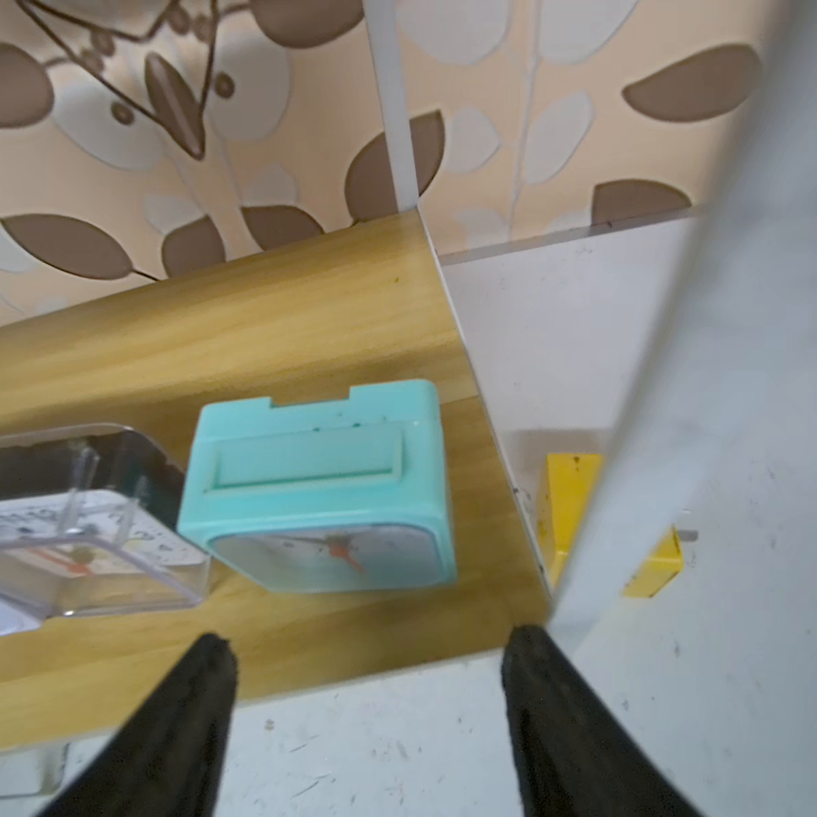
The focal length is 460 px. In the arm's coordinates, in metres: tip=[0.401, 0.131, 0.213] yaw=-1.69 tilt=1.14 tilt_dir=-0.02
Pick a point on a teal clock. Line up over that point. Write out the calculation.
Teal clock: pixel (318, 495)
Going straight down, the gripper lands at: (441, 740)
Gap right in the image ~ -0.007 m
Gap up in the image ~ 0.028 m
Image right, in the arm's axes = (cos(yaw), sin(yaw)) = (cos(-1.69), sin(-1.69)) = (-0.119, -0.993)
Image up, in the arm's axes = (-sin(yaw), cos(yaw)) = (0.993, -0.119)
Move = gap right * image right + gap up * image up = -0.007 * (-0.119, -0.993) + 0.028 * (0.993, -0.119) = (0.029, 0.004) m
Target = tip + move = (0.401, 0.131) + (0.029, 0.004) = (0.430, 0.135) m
Length of the move = sqrt(0.029**2 + 0.004**2) = 0.029 m
Lined up already (within 0.02 m)? 0.029 >= 0.02, so no
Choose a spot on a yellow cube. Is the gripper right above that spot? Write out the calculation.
Yellow cube: pixel (570, 495)
Going straight down, the gripper lands at: (441, 740)
Gap right in the image ~ 0.085 m
Gap up in the image ~ 0.098 m
Image right, in the arm's axes = (cos(yaw), sin(yaw)) = (cos(-1.69), sin(-1.69)) = (-0.119, -0.993)
Image up, in the arm's axes = (-sin(yaw), cos(yaw)) = (0.993, -0.119)
Move = gap right * image right + gap up * image up = 0.085 * (-0.119, -0.993) + 0.098 * (0.993, -0.119) = (0.087, -0.096) m
Target = tip + move = (0.401, 0.131) + (0.087, -0.096) = (0.488, 0.035) m
Length of the move = sqrt(0.087**2 + (-0.096)**2) = 0.130 m
Lined up (within 0.02 m)? 0.130 >= 0.02, so no
